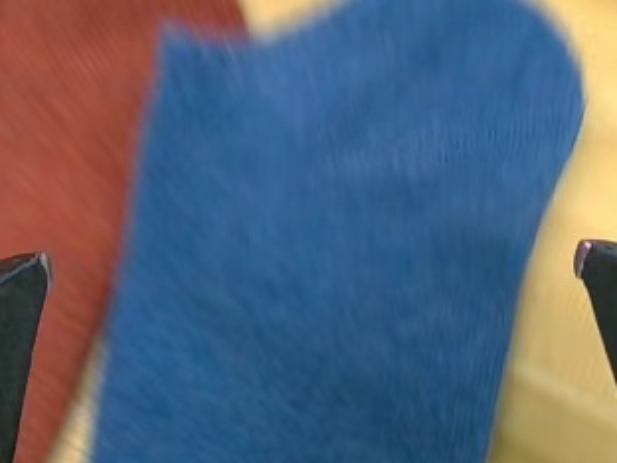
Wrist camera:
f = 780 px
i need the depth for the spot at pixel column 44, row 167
Looks like 16.8 cm.
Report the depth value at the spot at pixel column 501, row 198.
Its depth is about 17.3 cm.
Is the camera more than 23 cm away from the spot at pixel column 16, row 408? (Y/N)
N
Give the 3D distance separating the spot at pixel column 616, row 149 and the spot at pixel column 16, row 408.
I get 14.7 cm.
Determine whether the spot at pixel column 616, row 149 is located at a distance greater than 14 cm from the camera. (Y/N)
Y
